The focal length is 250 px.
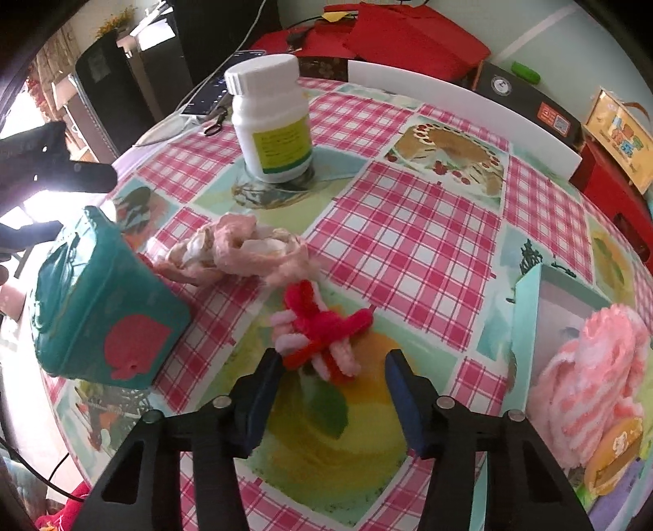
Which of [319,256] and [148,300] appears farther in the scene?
[319,256]

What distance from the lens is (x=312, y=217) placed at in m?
0.17

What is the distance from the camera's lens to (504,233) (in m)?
0.16

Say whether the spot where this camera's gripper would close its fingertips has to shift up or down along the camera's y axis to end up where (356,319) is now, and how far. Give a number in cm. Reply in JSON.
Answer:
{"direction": "up", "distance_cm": 2.0}

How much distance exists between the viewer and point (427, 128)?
0.22 metres

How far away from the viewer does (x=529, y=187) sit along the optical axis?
0.19 meters

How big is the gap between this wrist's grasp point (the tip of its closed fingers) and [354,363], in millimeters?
13

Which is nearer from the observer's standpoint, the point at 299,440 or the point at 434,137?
the point at 299,440

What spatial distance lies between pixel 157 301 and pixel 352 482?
0.14m

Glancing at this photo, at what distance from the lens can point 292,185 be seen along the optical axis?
0.19 metres

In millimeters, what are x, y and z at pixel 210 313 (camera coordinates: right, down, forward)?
(-76, 16, 145)

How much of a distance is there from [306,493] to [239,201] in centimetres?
20.8

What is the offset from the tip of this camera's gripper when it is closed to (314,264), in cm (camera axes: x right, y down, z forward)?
(-1.1, -5.1, 2.5)

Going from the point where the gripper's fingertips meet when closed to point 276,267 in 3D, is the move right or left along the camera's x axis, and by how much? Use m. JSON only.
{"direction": "left", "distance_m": 0.030}

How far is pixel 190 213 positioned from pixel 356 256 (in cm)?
14.6

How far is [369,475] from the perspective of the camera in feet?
0.33

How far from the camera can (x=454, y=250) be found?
15.6 cm

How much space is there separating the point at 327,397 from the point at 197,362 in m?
0.08

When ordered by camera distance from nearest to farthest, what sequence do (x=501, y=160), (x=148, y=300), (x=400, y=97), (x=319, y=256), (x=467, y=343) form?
(x=148, y=300) < (x=467, y=343) < (x=319, y=256) < (x=501, y=160) < (x=400, y=97)

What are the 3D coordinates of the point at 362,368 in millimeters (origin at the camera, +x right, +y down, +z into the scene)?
(17, 42, 126)

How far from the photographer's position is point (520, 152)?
211 mm

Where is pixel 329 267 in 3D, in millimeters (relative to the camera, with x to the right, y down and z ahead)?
(-1, -13, 154)

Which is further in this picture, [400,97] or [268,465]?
[400,97]

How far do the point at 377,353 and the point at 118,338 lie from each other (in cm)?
13.4

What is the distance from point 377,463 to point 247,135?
0.22 meters

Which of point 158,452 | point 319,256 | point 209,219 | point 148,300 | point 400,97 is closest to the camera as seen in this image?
point 158,452

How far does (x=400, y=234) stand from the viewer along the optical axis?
163 mm
